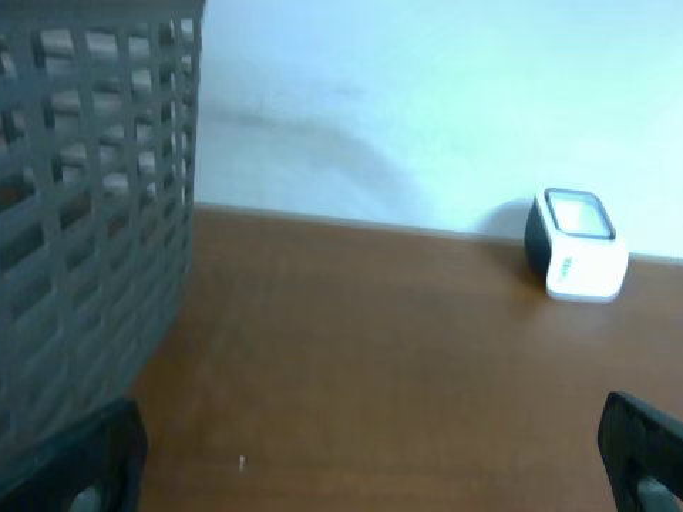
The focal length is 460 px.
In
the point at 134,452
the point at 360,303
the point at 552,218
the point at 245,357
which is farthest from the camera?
the point at 552,218

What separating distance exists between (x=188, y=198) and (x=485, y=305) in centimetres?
30.9

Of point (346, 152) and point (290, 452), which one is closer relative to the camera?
point (290, 452)

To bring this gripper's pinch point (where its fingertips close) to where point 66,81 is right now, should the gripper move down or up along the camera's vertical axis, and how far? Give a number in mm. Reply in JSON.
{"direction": "up", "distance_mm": 107}

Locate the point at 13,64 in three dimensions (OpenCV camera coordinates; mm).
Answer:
(-115, -68, 171)

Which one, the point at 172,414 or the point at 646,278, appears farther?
the point at 646,278

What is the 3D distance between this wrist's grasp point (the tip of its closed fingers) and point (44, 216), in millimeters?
178

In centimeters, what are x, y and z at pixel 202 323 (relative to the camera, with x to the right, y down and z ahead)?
(-12.1, 6.0, 41.7)

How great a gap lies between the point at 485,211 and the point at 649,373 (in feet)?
0.946

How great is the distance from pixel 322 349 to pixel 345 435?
0.093m

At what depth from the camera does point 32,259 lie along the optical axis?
0.201 meters

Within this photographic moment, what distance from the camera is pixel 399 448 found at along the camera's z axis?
0.313 m

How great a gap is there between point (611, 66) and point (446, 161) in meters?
0.222

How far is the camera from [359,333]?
0.421m

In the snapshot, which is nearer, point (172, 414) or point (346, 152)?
point (172, 414)

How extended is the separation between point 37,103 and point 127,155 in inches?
3.12

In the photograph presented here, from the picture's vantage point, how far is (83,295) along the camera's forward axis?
0.818 feet

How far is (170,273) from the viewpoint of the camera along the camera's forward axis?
1.244 feet

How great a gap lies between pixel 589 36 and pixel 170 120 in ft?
1.558

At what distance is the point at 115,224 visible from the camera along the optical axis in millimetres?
270

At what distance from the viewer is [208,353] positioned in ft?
1.258

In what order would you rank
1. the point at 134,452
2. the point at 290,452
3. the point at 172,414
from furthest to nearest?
1. the point at 172,414
2. the point at 290,452
3. the point at 134,452

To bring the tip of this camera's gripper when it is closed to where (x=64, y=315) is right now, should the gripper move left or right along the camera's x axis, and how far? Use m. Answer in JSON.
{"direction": "left", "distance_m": 0.141}

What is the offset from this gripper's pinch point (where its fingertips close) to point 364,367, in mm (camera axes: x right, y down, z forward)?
(14, 58, 287)

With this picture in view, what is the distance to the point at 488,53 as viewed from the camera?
0.530m

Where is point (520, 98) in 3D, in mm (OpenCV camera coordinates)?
(219, -193, 549)

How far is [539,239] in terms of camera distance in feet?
1.751
